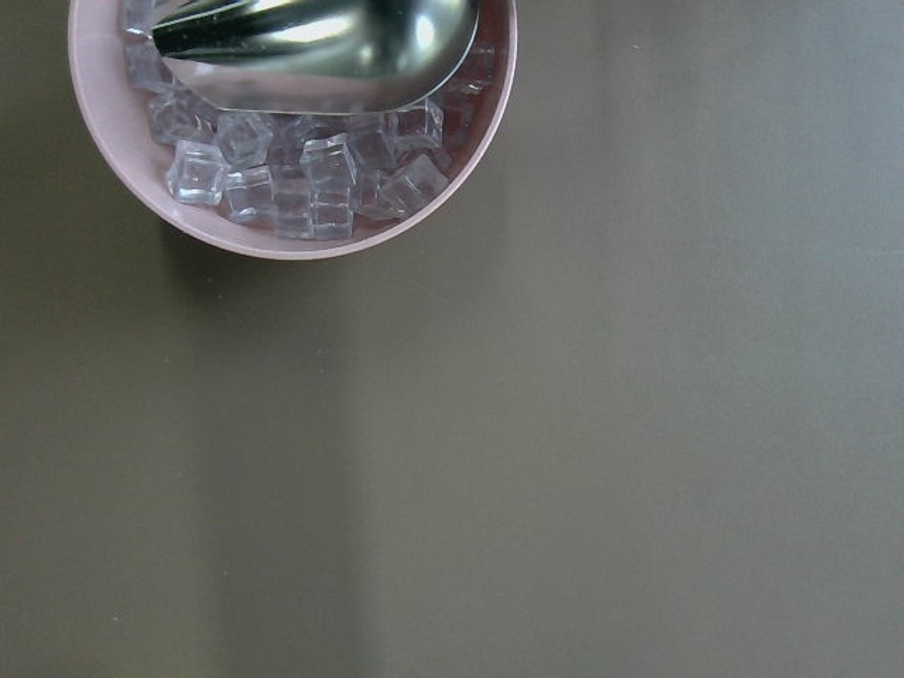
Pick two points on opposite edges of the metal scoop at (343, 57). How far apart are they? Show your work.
True span: about 14.1 cm
Opposite edges: (164, 57), (464, 57)
Span in pixels = 464 - 164 = 300 px
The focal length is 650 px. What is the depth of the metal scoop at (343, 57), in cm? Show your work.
Depth = focal length * true span / span in pixels = 650 * 14.1 / 300 = 30.6 cm
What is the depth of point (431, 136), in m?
0.329
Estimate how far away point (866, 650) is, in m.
0.401
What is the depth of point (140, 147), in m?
0.320
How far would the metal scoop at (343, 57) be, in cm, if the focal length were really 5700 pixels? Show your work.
Depth = focal length * true span / span in pixels = 5700 * 14.1 / 300 = 267.9 cm
